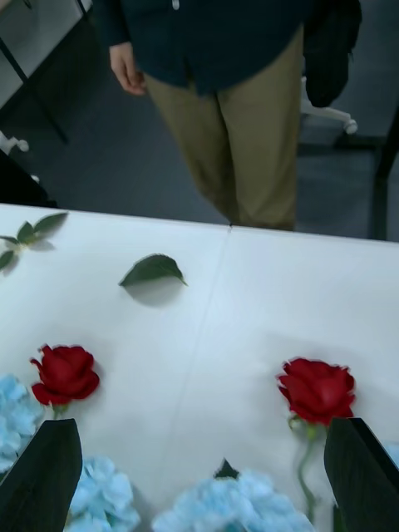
* **estimated width of the red rose at (311, 391):** 8 centimetres.
* **less depth (the red flower at (61, 374) vs the red rose at (311, 391)):** The red rose.
* **depth to the green stem at (311, 501):** 34 centimetres.
